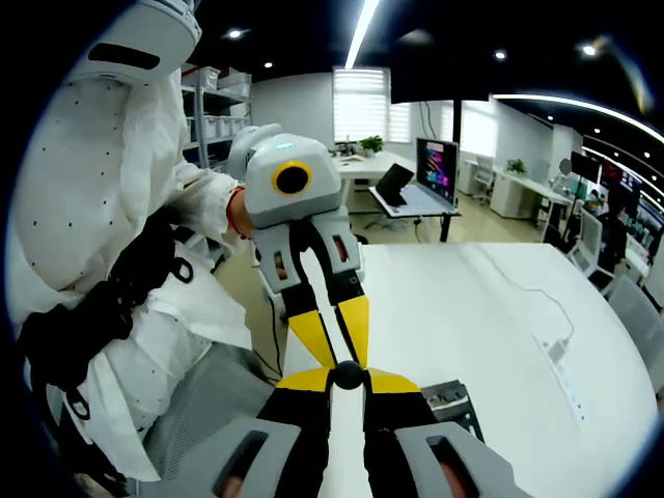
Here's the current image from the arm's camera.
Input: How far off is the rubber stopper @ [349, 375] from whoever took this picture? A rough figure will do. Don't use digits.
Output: Eleven centimetres
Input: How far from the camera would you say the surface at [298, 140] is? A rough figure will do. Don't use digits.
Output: Fourteen centimetres
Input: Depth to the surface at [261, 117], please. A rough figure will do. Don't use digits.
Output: Three hundred forty-two centimetres
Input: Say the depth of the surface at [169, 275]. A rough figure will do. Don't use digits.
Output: Nineteen centimetres
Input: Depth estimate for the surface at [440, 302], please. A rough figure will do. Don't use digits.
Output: Forty-nine centimetres
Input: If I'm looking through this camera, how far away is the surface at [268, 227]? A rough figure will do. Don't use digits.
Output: Seventeen centimetres
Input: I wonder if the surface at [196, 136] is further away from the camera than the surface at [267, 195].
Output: Yes
